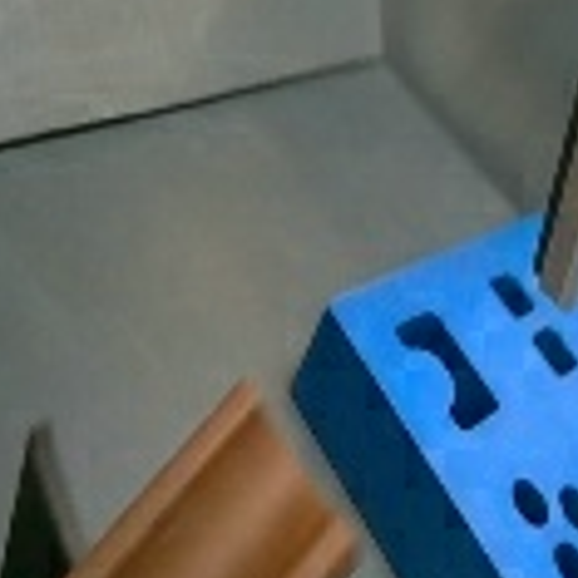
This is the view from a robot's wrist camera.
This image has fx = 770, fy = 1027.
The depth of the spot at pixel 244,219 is 45.1 cm.
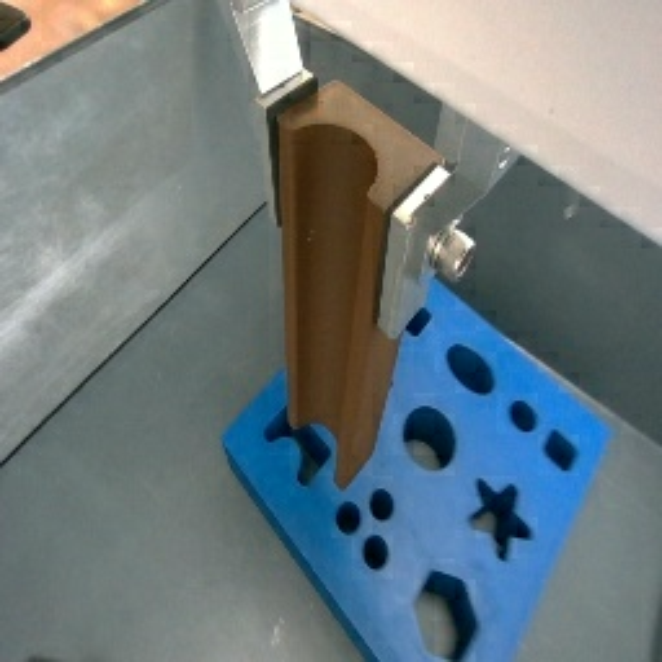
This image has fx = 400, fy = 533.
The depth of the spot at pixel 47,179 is 39.0 cm.
